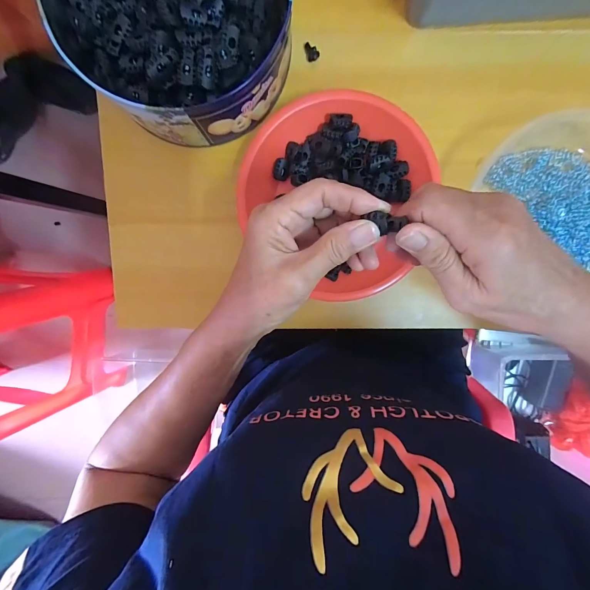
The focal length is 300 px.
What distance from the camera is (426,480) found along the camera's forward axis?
0.169 metres

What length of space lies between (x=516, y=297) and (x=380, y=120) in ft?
0.697

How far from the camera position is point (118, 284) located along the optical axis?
35.1 centimetres

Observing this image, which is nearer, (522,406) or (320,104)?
(320,104)

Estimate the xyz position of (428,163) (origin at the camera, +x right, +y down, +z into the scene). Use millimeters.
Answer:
(129, -127, 293)

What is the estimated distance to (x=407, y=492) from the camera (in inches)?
6.55

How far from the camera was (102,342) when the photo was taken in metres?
0.794

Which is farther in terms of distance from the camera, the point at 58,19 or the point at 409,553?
the point at 58,19

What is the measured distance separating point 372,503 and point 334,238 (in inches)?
6.08

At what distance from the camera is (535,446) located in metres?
0.614

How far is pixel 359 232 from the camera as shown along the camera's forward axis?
0.197 metres

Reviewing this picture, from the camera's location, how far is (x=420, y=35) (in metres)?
0.292

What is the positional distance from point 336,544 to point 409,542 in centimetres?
3.6

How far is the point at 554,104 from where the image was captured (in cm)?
30.8

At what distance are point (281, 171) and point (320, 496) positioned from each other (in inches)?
10.99

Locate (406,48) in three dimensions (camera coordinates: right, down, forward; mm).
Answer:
(110, -242, 297)

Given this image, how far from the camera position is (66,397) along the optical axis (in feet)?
2.305

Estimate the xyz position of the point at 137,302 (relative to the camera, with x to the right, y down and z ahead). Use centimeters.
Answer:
(-19.7, 1.0, 38.0)

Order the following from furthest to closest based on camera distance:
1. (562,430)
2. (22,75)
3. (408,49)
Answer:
(22,75) > (562,430) > (408,49)

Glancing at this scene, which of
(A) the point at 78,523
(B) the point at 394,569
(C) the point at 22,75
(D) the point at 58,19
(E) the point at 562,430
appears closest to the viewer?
(B) the point at 394,569

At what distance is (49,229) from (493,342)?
1186 mm

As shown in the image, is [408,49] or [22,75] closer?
[408,49]

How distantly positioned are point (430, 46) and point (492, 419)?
0.448 metres
